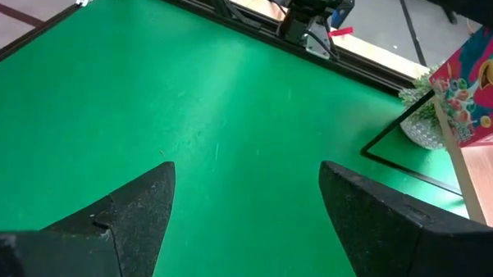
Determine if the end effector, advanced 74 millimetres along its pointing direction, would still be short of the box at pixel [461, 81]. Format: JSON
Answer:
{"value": true}
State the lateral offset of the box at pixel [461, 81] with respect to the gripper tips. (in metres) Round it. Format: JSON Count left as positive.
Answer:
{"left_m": -0.20}
